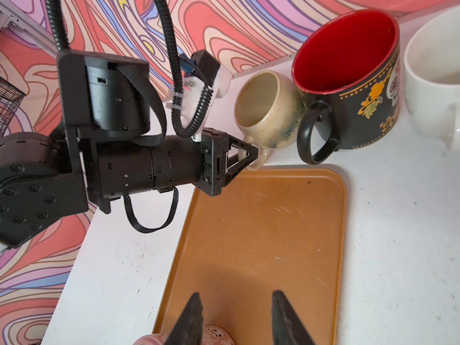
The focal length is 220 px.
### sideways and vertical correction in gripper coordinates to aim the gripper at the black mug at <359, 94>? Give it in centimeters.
12.6 cm to the right, then 5.9 cm up

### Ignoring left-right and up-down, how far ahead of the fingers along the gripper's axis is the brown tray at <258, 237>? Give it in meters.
0.191 m

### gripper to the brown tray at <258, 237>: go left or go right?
right

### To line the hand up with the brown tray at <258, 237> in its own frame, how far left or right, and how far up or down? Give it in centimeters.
4.0 cm to the right, then 13.2 cm down

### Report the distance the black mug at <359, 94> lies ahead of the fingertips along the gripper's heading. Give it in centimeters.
16.2 cm

